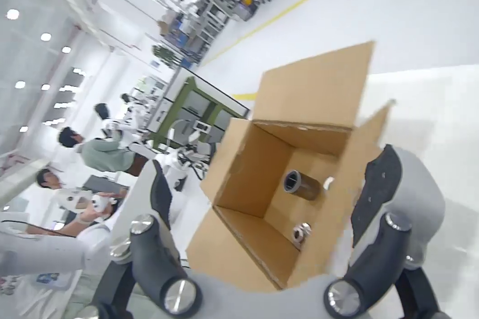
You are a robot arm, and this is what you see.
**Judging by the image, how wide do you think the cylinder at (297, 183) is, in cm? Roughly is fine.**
About 5 centimeters

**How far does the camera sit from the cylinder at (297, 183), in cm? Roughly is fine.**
About 45 centimeters

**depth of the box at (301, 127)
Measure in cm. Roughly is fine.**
About 38 centimeters

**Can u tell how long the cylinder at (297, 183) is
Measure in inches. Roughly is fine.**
About 3 inches

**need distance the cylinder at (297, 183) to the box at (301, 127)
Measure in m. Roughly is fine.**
About 0.13 meters

